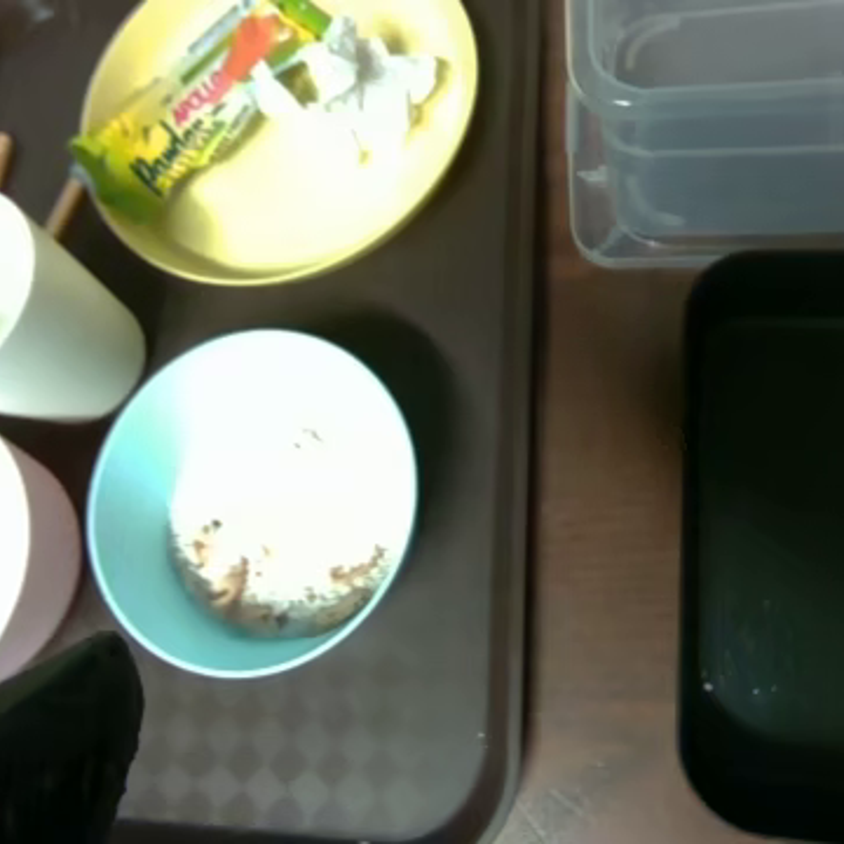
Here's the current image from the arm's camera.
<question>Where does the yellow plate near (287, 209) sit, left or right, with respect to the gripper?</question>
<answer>left</answer>
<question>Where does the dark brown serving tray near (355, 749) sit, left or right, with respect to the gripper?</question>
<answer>left</answer>
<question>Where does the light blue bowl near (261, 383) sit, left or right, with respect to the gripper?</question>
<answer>left</answer>
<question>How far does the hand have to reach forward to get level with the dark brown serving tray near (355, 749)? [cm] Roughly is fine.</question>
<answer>13</answer>
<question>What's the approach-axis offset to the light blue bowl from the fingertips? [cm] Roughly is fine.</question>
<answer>21</answer>
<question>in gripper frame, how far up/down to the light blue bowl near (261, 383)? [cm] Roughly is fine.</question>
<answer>down: 4</answer>
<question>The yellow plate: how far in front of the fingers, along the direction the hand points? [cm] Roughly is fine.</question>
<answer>27</answer>
